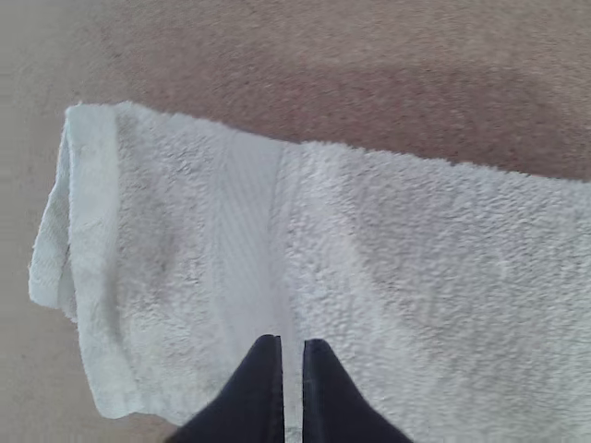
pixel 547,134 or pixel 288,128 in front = pixel 547,134
